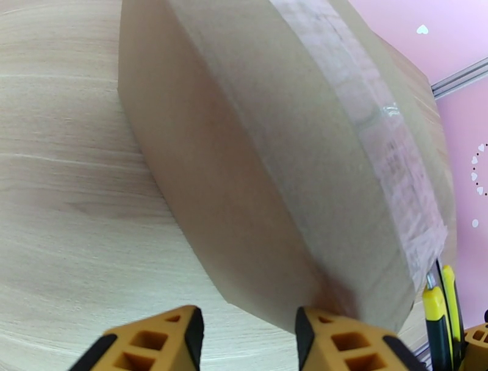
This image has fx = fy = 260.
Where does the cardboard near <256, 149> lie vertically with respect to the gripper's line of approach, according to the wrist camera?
Moving 64 mm up aligns it.

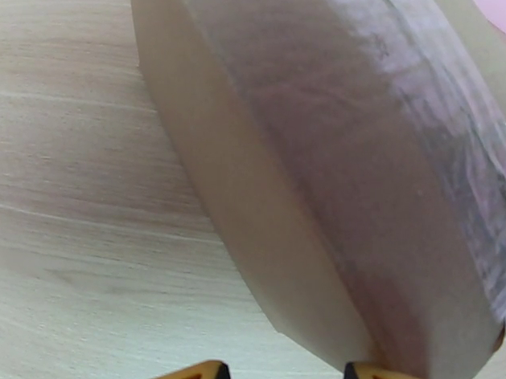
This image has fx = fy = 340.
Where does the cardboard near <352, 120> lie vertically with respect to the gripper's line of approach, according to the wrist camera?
Moving 67 mm up aligns it.

